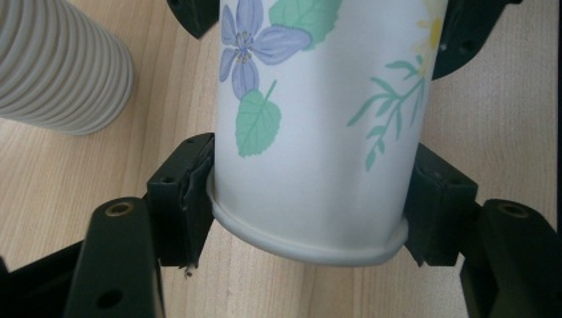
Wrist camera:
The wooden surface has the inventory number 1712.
Prompt: What's the distance from my viewpoint to the cup near x=318, y=133? Reply in plain English.
Response: The distance from the camera to the cup near x=318, y=133 is 58 mm.

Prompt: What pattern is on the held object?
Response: It has a floral pattern with a purple flower, green leaves and a bit of yellow.

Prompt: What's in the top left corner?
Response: It is a white, ridged, rounded object that looks like a cup or a stack of cups.

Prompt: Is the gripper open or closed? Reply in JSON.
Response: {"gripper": "closed around an object"}

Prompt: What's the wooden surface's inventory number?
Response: The wooden surface's inventory number is 1712.

